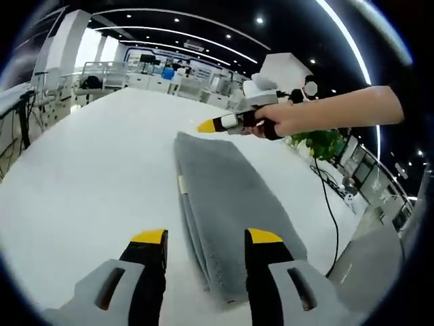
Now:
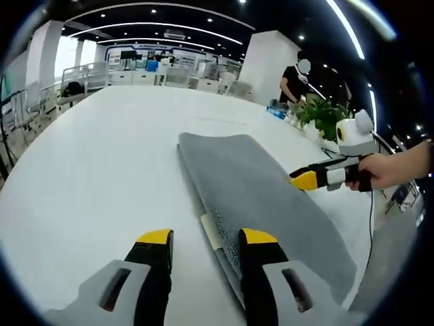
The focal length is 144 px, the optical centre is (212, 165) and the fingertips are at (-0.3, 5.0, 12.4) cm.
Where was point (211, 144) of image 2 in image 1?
[201, 146]
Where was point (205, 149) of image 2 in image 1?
[195, 151]
